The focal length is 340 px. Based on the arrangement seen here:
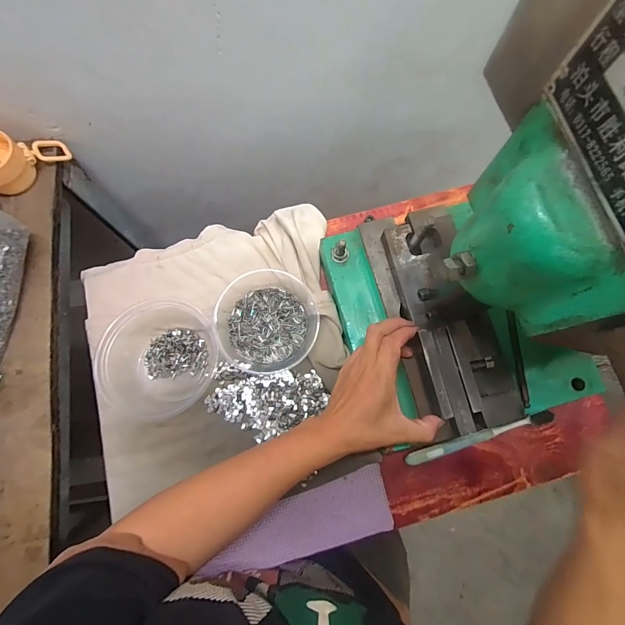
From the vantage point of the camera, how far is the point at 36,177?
1.486ft

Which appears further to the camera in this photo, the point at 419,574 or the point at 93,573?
the point at 419,574

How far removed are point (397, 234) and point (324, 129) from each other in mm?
264

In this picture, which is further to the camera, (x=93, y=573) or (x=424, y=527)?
(x=424, y=527)

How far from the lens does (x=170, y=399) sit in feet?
1.37

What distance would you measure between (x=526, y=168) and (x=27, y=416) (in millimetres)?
514

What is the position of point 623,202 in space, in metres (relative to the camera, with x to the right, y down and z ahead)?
(0.128, -0.045, 0.139)

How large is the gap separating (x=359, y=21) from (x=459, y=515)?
1245 mm

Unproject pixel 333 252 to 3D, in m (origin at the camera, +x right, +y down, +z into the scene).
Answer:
(0.025, -0.072, 0.406)

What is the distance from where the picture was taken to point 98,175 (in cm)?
54.9

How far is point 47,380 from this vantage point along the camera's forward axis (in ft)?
1.30

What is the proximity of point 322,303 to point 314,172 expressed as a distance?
32.5 centimetres

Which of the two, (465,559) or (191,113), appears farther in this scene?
(465,559)

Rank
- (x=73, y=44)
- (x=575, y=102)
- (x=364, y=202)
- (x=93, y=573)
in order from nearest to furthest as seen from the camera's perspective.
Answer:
(x=575, y=102) < (x=93, y=573) < (x=73, y=44) < (x=364, y=202)

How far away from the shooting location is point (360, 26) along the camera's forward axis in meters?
0.39

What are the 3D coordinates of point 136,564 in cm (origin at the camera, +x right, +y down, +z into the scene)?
(-13.6, 19.5, 26.1)

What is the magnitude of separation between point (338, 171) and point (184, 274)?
348 millimetres

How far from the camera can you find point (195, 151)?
1.912 feet

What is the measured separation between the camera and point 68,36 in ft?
1.23

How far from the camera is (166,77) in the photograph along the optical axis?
0.45 meters

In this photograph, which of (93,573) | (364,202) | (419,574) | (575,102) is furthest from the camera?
(419,574)

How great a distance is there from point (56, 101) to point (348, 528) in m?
0.63

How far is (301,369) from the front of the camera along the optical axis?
0.42 meters
